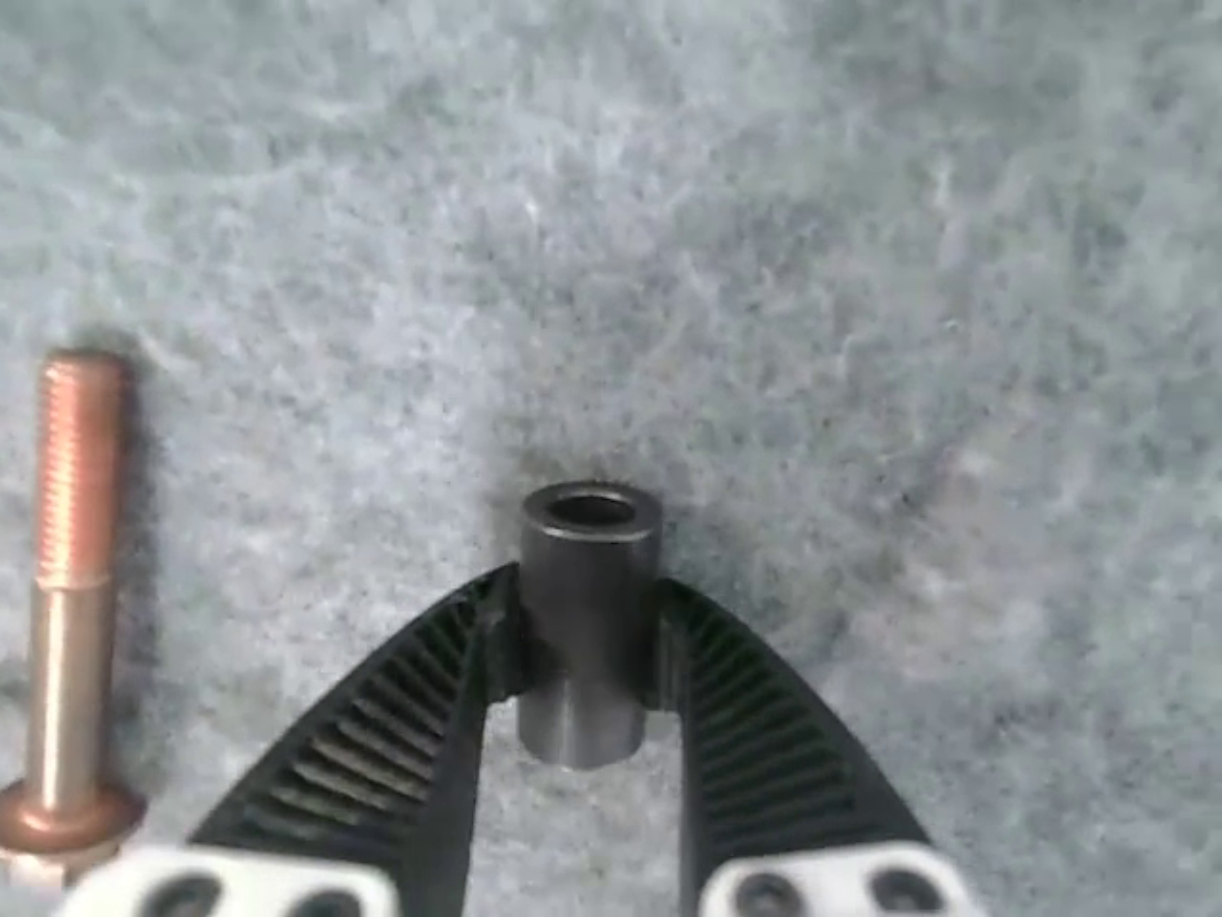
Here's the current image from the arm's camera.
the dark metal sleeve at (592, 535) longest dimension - 4 centimeters
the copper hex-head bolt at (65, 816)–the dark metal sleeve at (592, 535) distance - 9 centimeters
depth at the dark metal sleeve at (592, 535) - 11 centimeters
